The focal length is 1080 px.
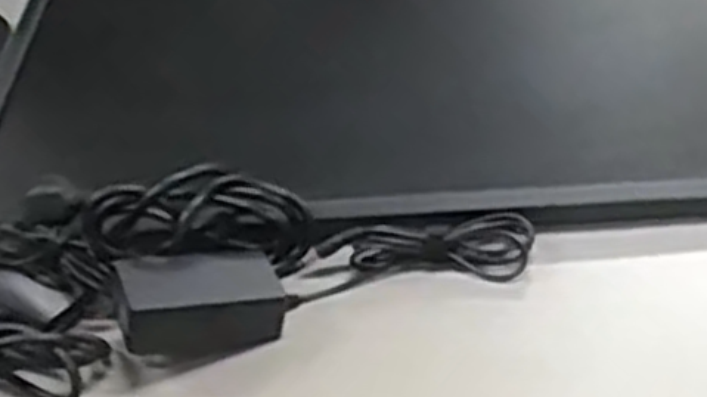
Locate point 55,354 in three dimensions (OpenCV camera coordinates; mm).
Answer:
(-156, 83, 588)

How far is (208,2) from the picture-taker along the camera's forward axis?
2.785ft

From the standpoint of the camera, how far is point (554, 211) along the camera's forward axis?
0.661m

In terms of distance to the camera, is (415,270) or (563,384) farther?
(415,270)

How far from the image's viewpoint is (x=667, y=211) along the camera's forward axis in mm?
654

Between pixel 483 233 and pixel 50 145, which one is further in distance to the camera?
pixel 50 145

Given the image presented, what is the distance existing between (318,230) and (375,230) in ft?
0.113

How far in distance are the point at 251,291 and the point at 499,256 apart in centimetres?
15.1

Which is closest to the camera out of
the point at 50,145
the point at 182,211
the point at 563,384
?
the point at 563,384

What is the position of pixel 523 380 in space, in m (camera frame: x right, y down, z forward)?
(0.090, 0.096, 0.564)

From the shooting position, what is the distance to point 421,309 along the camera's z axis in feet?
2.039

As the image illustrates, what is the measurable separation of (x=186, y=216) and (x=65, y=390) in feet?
0.378

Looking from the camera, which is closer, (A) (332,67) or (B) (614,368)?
(B) (614,368)

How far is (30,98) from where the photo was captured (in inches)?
31.42

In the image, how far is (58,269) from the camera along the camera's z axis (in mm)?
649

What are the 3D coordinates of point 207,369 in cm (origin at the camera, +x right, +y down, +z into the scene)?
(-8.0, 9.5, 60.4)

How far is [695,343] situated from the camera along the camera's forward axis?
57.1 cm

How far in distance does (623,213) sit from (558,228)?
44 mm

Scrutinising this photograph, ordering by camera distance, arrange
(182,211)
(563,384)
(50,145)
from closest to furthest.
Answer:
(563,384) → (182,211) → (50,145)

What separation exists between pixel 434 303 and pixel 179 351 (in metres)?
0.145

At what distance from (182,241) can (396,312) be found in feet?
0.430

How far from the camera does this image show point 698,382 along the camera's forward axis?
0.546 m

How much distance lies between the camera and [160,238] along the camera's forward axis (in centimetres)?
64.5
